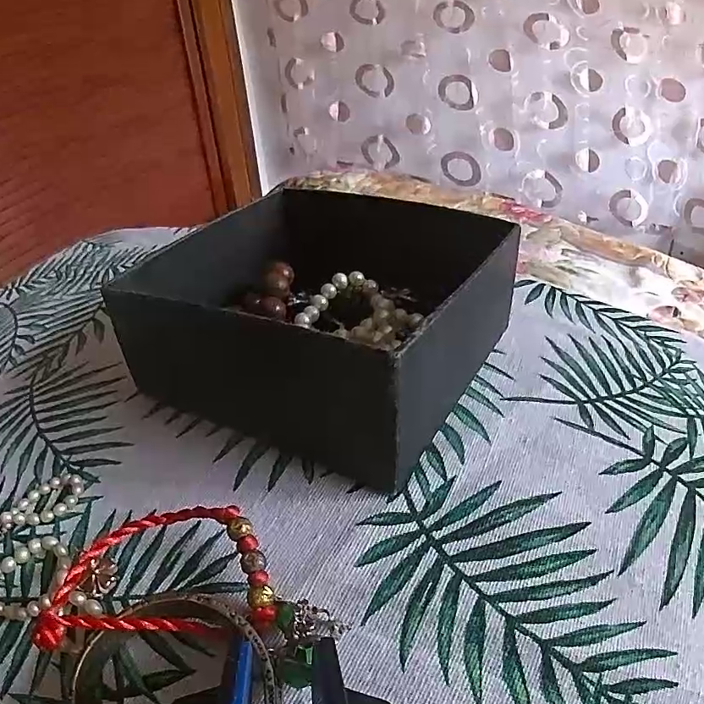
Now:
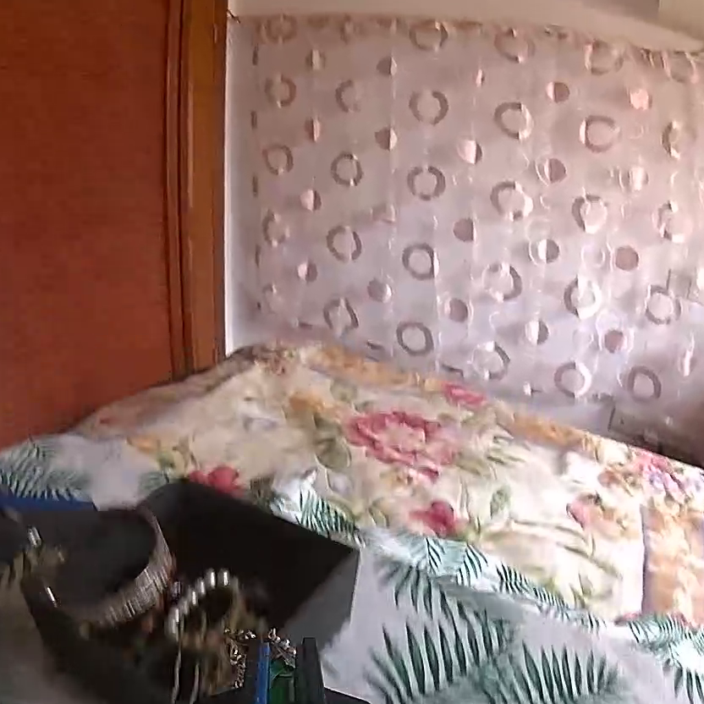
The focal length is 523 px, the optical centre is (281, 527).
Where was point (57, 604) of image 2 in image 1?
[157, 296]
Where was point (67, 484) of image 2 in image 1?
[134, 257]
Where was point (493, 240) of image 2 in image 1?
[532, 70]
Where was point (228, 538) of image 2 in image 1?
[353, 240]
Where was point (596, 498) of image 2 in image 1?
[674, 310]
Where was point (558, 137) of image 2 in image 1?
out of view
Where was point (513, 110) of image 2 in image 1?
out of view
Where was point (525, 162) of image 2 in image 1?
out of view
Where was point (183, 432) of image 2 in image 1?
hidden
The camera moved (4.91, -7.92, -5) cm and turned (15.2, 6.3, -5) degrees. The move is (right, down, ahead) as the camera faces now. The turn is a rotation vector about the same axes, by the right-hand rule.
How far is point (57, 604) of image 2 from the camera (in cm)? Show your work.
Match in image 1: (157, 296)
Lens distortion: too large to triangulate
Estimated depth ≈ 23.7 cm
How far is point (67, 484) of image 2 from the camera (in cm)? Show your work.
Match in image 1: (134, 257)
Lens distortion: too large to triangulate
Estimated depth ≈ 42.2 cm
